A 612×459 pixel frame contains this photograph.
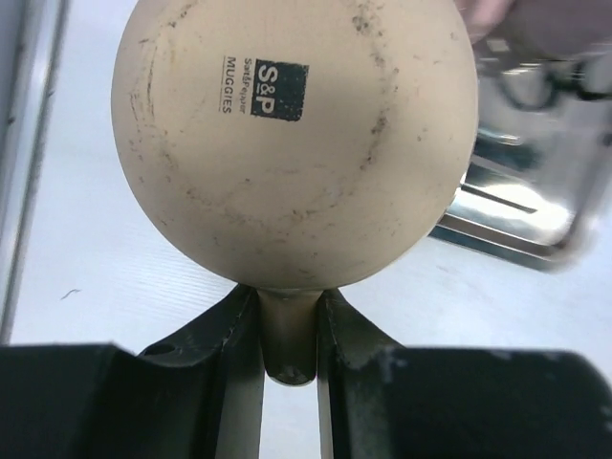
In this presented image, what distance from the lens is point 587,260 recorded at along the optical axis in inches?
12.21

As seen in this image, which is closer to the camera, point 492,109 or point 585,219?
point 492,109

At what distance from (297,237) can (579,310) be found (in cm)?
33.6

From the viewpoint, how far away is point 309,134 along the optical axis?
0.079 meters

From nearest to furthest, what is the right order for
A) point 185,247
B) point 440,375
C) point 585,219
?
point 440,375 → point 185,247 → point 585,219

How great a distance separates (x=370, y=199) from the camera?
3.26 inches

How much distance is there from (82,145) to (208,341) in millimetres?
224

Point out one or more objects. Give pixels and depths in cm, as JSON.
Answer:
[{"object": "beige mug", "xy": [286, 134], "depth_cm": 7.9}]

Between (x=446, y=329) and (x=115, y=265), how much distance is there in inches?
10.07

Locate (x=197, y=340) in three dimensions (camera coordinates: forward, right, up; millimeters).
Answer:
(79, -23, -22)

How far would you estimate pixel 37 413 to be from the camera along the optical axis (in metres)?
0.031

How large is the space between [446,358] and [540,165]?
312 mm

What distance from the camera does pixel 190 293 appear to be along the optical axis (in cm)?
27.1

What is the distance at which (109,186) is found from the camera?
25.1cm

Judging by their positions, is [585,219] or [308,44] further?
[585,219]

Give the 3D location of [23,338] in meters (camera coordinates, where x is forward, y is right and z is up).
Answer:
(0.261, -0.199, -0.073)

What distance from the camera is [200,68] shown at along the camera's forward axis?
0.077 m

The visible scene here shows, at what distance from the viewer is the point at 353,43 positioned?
2.95 inches
